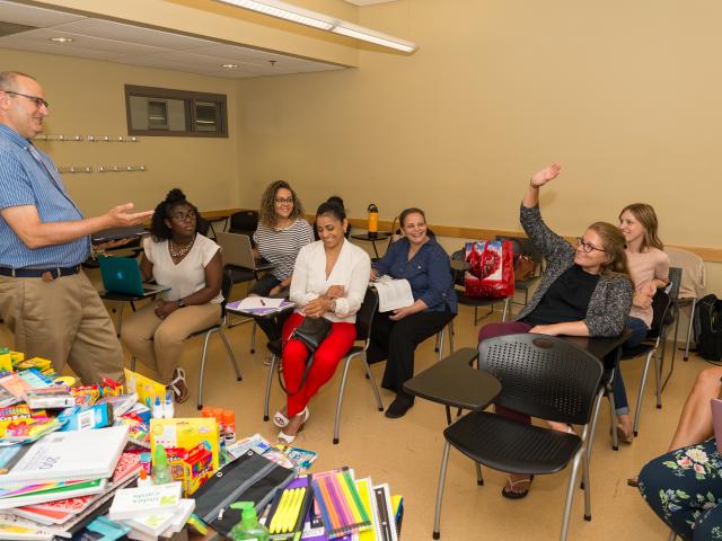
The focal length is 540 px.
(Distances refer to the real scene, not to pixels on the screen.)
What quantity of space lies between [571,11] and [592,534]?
13.9 ft

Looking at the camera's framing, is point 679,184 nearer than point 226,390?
No

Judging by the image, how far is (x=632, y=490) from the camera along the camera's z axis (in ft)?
8.55

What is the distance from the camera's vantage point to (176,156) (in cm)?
650

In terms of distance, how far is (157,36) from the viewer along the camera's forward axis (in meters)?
4.52

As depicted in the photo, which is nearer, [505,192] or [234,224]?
[505,192]

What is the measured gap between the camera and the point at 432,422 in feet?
10.8

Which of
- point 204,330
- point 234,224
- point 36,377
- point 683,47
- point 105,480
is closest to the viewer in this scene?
point 105,480

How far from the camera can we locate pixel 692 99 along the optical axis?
434 cm

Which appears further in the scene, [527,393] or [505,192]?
[505,192]

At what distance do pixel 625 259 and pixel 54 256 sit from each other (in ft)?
9.09

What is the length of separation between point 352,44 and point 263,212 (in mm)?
2686

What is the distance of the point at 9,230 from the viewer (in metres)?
2.33

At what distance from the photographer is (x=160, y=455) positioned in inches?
52.5

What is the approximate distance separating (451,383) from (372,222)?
3.92 meters

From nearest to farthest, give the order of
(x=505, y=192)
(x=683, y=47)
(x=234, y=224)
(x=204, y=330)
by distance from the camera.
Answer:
(x=204, y=330) → (x=683, y=47) → (x=505, y=192) → (x=234, y=224)

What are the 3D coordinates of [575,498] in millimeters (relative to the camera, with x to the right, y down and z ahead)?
(1007, 1071, 2545)

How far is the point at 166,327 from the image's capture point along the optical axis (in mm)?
3393

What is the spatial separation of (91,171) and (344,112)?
2804mm

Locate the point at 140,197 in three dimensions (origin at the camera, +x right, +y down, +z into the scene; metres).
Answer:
(-2.50, -0.82, 6.15)

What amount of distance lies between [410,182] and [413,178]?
58mm

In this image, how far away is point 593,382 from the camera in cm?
210

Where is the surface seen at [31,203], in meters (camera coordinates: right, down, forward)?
(-1.37, -0.28, 2.25)
